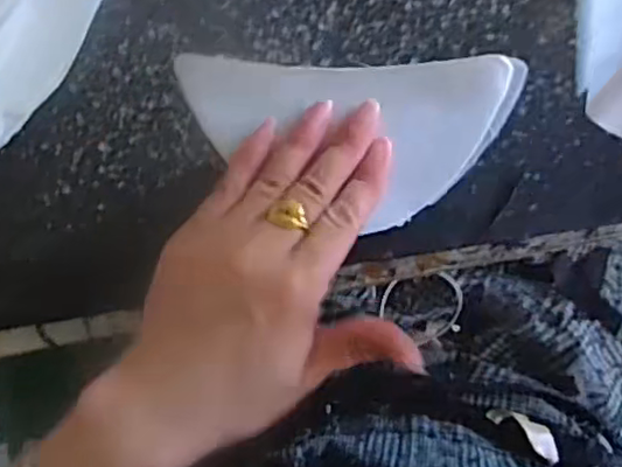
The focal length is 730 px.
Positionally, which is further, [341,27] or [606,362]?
[606,362]

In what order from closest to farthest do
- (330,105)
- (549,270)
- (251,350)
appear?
1. (251,350)
2. (330,105)
3. (549,270)

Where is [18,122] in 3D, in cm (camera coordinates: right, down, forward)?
(-13.4, -5.1, 33.3)

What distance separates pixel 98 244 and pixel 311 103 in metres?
0.123

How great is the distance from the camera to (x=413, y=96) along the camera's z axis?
0.325 m

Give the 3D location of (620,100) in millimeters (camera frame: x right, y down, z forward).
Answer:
(99, -43, 231)

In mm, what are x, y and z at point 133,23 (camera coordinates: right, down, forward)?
(-83, -98, 337)

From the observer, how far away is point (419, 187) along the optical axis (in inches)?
13.02

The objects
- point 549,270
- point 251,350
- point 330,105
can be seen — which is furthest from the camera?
point 549,270

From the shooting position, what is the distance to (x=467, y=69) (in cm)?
32.3

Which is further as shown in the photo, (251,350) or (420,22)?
(420,22)

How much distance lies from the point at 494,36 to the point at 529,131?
0.149 ft

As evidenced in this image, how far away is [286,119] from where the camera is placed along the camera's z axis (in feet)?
1.082

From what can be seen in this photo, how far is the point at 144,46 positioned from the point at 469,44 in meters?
0.150

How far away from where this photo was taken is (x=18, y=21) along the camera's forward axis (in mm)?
302

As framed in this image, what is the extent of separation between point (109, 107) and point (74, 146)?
0.99 inches

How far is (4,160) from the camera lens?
348 millimetres

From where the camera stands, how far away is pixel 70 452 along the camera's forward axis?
11.83 inches

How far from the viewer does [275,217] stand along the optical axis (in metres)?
0.309

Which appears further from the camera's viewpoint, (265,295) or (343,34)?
(343,34)

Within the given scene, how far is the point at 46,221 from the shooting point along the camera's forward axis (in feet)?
1.150

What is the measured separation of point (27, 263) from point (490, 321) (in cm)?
26.7

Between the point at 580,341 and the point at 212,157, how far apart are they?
25.4 centimetres
